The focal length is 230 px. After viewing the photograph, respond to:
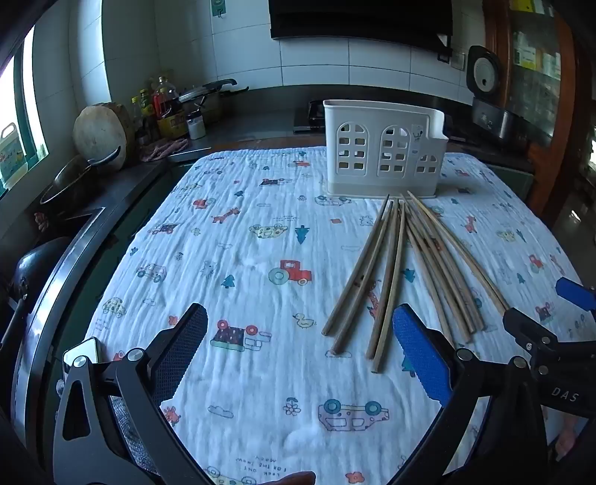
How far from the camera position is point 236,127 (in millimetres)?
791

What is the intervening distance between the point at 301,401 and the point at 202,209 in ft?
1.040

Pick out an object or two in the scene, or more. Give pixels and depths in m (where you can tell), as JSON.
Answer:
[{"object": "cloth-covered table", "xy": [242, 261], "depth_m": 0.262}, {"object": "round chopping board", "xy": [100, 133]}, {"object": "utensil holder", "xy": [383, 149], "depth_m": 0.291}]

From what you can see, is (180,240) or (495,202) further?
(495,202)

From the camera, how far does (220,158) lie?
516 millimetres

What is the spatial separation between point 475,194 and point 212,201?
0.499 metres

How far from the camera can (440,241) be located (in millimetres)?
257

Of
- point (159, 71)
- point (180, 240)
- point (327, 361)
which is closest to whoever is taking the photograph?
point (327, 361)

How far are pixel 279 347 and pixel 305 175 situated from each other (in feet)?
1.024

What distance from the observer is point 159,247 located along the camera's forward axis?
28.6 centimetres

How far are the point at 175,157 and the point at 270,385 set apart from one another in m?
0.745

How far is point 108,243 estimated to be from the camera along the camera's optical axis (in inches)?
16.23

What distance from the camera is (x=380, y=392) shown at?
0.482 ft

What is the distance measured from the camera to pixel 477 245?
250 millimetres

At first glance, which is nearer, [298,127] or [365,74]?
[298,127]

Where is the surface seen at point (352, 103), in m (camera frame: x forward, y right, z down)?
(0.301, 0.080, -0.211)

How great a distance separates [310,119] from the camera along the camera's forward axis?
2.533 ft

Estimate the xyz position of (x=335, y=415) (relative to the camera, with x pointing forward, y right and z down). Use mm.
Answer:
(137, 26, 133)
